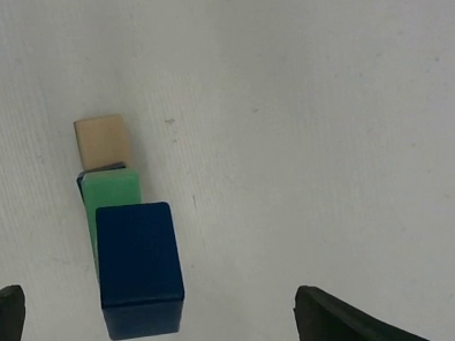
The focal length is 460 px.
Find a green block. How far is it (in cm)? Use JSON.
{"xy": [110, 191], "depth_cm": 23.5}
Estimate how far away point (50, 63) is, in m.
0.308
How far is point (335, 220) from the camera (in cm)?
35.8
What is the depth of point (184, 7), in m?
0.308
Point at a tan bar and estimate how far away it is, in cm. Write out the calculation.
Location: (100, 139)
Edges: (79, 147), (128, 138)
Size in pixels = sqrt((128 - 79)^2 + (147 - 138)^2) = 50 px
Physical size ≈ 3.2 cm
Distance from the camera = focal length * physical size / size in pixels = 460 * 3.2 / 50 = 29.4 cm
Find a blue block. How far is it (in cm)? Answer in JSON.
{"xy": [139, 264], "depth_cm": 16.7}
